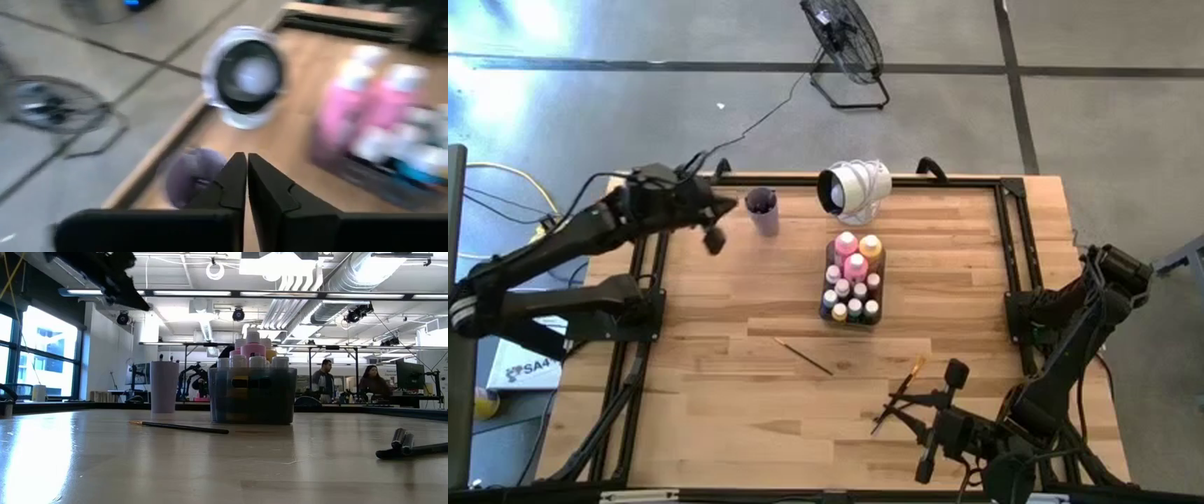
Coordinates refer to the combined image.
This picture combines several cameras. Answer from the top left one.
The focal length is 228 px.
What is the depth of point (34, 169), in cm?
150.4
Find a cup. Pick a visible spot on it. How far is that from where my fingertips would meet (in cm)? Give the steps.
Where the fingertips would meet: pixel (246, 167), depth ≈ 11.0 cm
Cup: pixel (192, 175), depth ≈ 24.8 cm
Forward = object depth - fingertip depth = 24.8 - 11.0 = 13.8 cm
Right of the fingertips ≈ -4.6 cm
Down from the fingertips ≈ 3.3 cm
Straight-line distance = √(forward² + right² + down²) = √(13.8² + (-4.6)² + 3.3²) = 14.9 cm
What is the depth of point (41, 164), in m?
1.529
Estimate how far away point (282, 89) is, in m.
0.345
